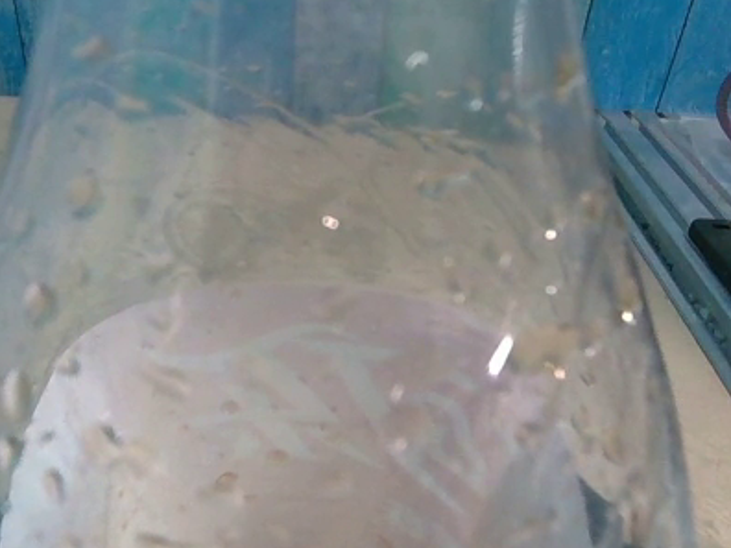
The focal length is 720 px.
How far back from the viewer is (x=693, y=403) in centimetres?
34.9

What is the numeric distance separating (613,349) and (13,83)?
0.553m

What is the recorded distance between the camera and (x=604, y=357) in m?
0.369

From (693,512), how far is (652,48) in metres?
0.451

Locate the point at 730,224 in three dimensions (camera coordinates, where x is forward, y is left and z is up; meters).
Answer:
(0.483, -0.233, 0.033)

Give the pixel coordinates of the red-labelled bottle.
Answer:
(311, 347)

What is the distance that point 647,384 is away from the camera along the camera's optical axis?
35.6cm

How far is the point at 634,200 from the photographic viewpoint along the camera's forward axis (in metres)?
0.518

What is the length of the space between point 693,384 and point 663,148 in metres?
0.292

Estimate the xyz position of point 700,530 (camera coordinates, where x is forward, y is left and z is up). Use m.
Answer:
(0.289, -0.126, -0.097)

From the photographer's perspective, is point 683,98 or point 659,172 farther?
point 683,98

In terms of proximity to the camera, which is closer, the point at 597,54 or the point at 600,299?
the point at 600,299

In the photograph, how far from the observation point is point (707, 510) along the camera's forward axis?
0.298 meters

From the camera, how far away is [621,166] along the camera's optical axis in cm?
56.1

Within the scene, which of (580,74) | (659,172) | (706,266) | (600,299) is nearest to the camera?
(600,299)

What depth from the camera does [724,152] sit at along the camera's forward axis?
601mm

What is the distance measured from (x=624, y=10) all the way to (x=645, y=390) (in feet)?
1.241

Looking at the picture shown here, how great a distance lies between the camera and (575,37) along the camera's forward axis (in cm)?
61.2
